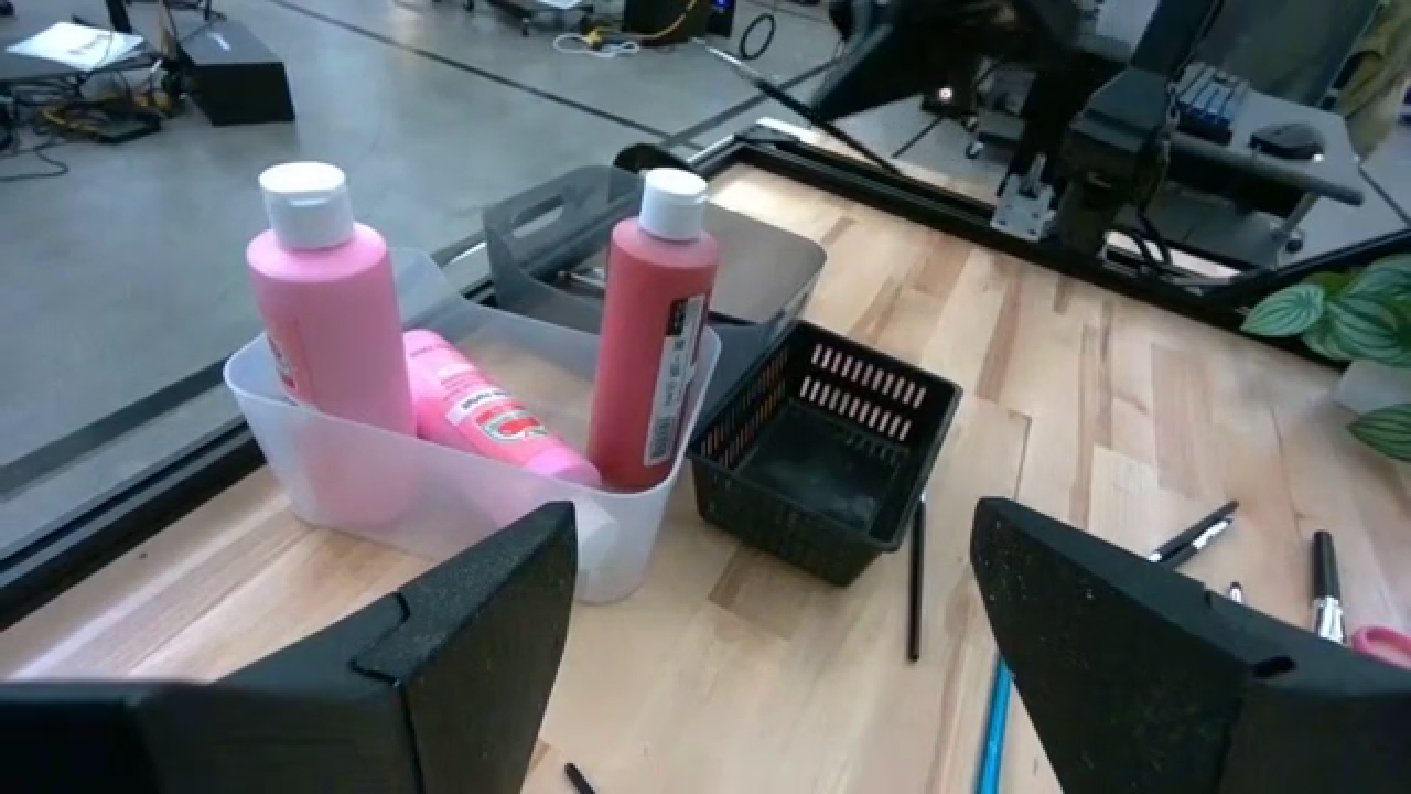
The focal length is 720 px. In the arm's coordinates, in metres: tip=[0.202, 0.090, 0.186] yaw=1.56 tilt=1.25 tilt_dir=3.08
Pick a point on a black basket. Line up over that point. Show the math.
Black basket: at (816, 444)
Where the gripper would land: below the picture
Error right in the picture ≈ 0.084 m
Error up in the picture ≈ 0.261 m
Picture right, in the arm's axes = (cos(yaw), sin(yaw)) = (cos(1.56), sin(1.56)) = (0.011, 1.000)
Picture up, in the arm's axes = (-sin(yaw), cos(yaw)) = (-1.000, 0.011)
Move = error right × picture right + error up × picture up = 0.084 × (0.011, 1.000) + 0.261 × (-1.000, 0.011) = (-0.260, 0.087) m
Target = tip + move = (0.202, 0.090) + (-0.260, 0.087) = (-0.058, 0.177) m
Length of the move = √((-0.260)² + 0.087²) = 0.274 m
Lined up to begin with (within 0.02 m)? 0.274 ≥ 0.02, so no
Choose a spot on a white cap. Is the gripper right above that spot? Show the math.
White cap: at (300, 186)
Where the gripper would land: below the picture
Error right in the picture ≈ -0.152 m
Error up in the picture ≈ 0.166 m
Picture right, in the arm's axes = (cos(yaw), sin(yaw)) = (cos(1.56), sin(1.56)) = (0.011, 1.000)
Picture up, in the arm's axes = (-sin(yaw), cos(yaw)) = (-1.000, 0.011)
Move = error right × picture right + error up × picture up = -0.152 × (0.011, 1.000) + 0.166 × (-1.000, 0.011) = (-0.168, -0.150) m
Target = tip + move = (0.202, 0.090) + (-0.168, -0.150) = (0.034, -0.060) m
Length of the move = √((-0.168)² + (-0.150)²) = 0.225 m
Lined up (within 0.02 m)? 0.225 ≥ 0.02, so no
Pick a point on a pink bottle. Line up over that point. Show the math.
Pink bottle: at (664, 256)
Where the gripper would land: below the picture
Error right in the picture ≈ -0.023 m
Error up in the picture ≈ 0.206 m
Picture right, in the arm's axes = (cos(yaw), sin(yaw)) = (cos(1.56), sin(1.56)) = (0.011, 1.000)
Picture up, in the arm's axes = (-sin(yaw), cos(yaw)) = (-1.000, 0.011)
Move = error right × picture right + error up × picture up = -0.023 × (0.011, 1.000) + 0.206 × (-1.000, 0.011) = (-0.206, -0.021) m
Target = tip + move = (0.202, 0.090) + (-0.206, -0.021) = (-0.004, 0.069) m
Length of the move = √((-0.206)² + (-0.021)²) = 0.207 m
Lined up to begin with (within 0.02 m)? 0.207 ≥ 0.02, so no
